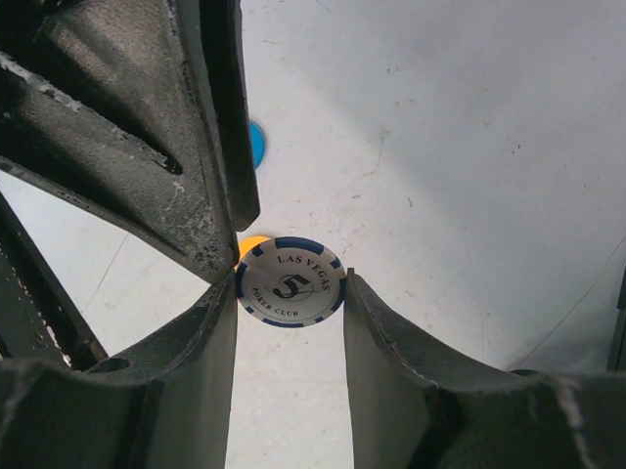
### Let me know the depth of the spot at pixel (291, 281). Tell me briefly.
The range from the camera to the spot at pixel (291, 281) is 14.7 cm.

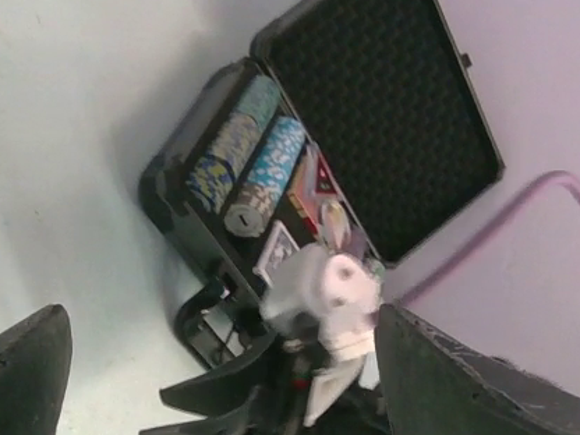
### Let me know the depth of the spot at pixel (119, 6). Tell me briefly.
The range from the camera to the spot at pixel (119, 6) is 52.6 cm.

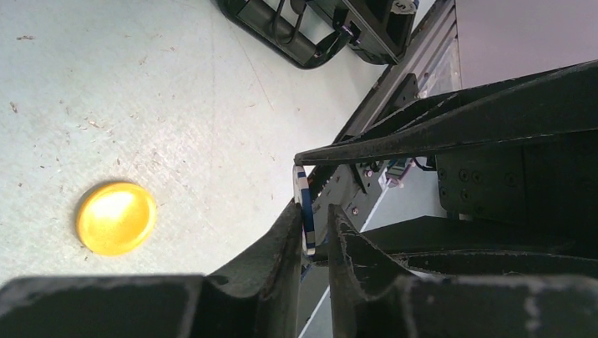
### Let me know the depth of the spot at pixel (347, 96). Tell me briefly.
The range from the camera to the spot at pixel (347, 96) is 43.3 cm.

